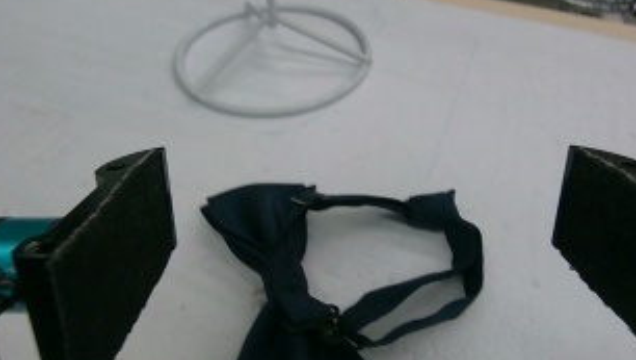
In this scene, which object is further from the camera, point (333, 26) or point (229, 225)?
point (333, 26)

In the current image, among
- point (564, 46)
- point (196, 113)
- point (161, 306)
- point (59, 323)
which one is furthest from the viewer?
point (564, 46)

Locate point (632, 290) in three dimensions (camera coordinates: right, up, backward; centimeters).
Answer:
(5.5, -1.9, -8.0)

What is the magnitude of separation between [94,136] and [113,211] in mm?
213

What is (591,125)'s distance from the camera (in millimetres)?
265

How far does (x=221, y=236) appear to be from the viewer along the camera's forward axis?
21.5cm

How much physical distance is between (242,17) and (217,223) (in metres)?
0.21

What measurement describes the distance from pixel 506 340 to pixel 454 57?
201 mm

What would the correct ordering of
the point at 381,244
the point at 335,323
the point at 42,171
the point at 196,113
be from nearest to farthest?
1. the point at 335,323
2. the point at 381,244
3. the point at 42,171
4. the point at 196,113

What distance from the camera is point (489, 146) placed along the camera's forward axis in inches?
9.99

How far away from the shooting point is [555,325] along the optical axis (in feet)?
0.61

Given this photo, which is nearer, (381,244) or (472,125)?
(381,244)

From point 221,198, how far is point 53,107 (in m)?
0.15

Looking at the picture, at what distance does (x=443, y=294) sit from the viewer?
0.636 ft

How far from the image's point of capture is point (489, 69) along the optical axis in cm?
30.3

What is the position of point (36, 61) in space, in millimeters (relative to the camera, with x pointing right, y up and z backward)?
(-202, 85, -316)

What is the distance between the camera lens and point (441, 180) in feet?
0.78

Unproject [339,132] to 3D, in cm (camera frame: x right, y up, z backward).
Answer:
(1.3, 2.8, -26.4)

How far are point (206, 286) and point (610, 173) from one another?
0.16 meters

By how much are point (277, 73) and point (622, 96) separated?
0.22 metres

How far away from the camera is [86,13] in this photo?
1.189 feet

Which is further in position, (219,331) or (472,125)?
(472,125)

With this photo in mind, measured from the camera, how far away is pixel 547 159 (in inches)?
9.75
